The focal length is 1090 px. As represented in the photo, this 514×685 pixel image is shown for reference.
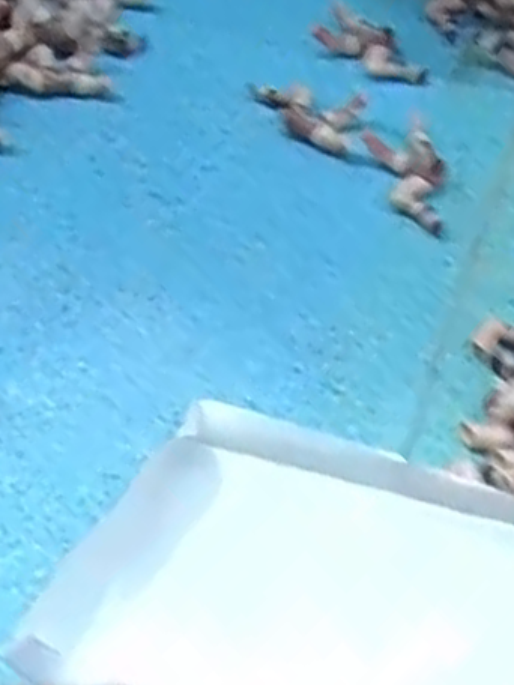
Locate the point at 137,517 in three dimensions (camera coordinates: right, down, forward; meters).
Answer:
(-0.037, 0.054, 0.343)

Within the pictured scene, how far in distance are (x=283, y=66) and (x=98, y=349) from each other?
0.522 feet

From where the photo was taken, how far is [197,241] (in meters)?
0.425

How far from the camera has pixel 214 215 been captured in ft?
1.414

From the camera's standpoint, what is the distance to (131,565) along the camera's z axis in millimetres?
342

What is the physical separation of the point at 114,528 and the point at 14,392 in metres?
0.082

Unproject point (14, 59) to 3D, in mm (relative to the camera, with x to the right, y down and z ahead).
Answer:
(-106, -124, 476)

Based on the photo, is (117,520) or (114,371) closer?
(117,520)

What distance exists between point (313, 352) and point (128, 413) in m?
0.069

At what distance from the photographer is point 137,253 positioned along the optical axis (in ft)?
1.399

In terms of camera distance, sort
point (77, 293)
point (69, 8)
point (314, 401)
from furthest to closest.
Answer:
point (69, 8) → point (77, 293) → point (314, 401)

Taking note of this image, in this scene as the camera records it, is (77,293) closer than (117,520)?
No

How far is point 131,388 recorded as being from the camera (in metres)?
0.393

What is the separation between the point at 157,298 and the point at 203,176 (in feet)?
0.198

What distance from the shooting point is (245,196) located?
43.7cm

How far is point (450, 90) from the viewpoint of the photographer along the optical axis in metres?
0.455

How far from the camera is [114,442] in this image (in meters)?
0.381

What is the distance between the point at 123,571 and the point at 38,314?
11.7 cm

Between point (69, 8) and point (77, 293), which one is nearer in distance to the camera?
point (77, 293)

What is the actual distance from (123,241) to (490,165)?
0.488 ft

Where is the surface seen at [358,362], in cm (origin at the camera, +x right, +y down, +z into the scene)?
(3.6, 0.7, 38.6)

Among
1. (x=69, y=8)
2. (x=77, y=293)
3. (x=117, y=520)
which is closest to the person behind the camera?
(x=117, y=520)

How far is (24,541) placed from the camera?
362mm
